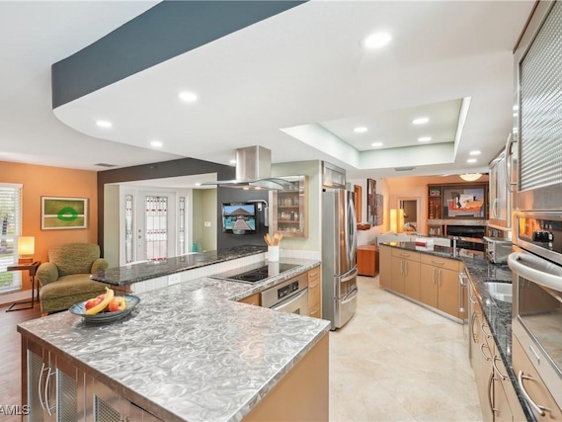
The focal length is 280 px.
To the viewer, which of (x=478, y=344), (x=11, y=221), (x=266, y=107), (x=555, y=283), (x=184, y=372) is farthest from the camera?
(x=11, y=221)

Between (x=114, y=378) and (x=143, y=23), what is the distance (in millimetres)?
1526

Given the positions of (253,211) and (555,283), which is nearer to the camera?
(555,283)

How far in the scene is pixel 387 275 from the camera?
518 cm

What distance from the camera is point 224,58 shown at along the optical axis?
3.98 ft

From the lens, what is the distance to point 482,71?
4.48 feet

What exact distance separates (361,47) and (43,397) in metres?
2.30

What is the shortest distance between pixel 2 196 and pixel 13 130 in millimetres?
2745

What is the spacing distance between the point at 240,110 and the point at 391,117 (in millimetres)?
1749

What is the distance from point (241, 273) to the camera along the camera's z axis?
9.41 feet

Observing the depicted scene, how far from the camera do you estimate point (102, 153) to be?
4.14 metres

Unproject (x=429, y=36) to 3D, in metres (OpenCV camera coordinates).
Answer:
(0.57, -0.68, 1.08)

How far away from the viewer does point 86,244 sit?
202 inches

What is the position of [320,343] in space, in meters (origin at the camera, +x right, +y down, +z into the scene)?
(0.22, 0.73, 1.53)

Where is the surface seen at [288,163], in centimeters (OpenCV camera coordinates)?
(11, -67, 388)

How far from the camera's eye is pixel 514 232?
1088 millimetres

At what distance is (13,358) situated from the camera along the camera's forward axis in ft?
9.56

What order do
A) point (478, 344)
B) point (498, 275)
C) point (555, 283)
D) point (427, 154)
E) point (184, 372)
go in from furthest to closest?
1. point (427, 154)
2. point (498, 275)
3. point (478, 344)
4. point (184, 372)
5. point (555, 283)

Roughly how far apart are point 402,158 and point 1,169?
6.63 meters

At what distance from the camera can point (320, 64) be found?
4.22 ft

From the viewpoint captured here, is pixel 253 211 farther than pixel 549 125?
Yes

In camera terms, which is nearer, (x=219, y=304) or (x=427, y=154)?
(x=219, y=304)

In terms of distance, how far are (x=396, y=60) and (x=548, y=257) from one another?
0.97m
